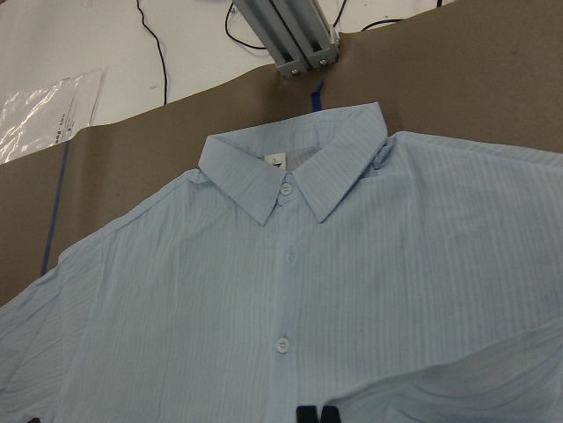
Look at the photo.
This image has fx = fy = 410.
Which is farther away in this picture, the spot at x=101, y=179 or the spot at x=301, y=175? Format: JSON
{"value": "spot at x=101, y=179"}
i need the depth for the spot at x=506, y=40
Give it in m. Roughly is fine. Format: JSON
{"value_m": 0.36}
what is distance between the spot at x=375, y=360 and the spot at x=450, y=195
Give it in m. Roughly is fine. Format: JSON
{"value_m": 0.15}
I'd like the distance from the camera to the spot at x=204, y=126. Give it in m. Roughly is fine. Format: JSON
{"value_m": 0.49}
